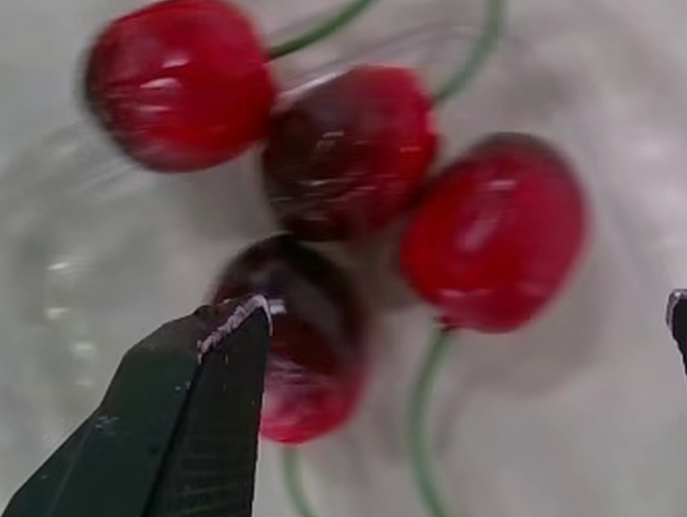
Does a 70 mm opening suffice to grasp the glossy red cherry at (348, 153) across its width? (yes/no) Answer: Yes
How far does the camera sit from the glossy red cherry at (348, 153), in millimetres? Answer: 119 mm
